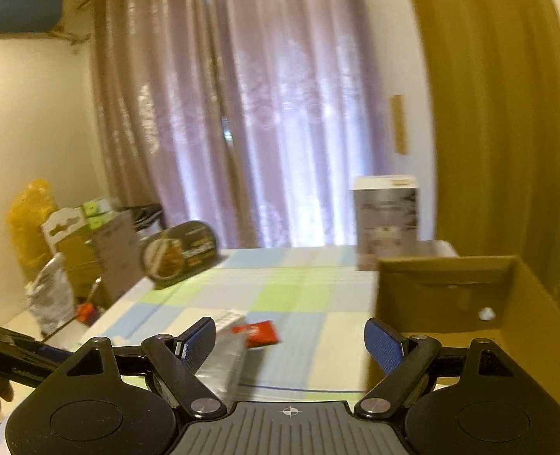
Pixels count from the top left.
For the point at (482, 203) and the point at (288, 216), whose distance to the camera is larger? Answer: the point at (288, 216)
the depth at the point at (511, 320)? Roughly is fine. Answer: about 0.3 meters
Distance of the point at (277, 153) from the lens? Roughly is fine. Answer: about 1.4 meters
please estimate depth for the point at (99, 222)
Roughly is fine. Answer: about 1.2 meters
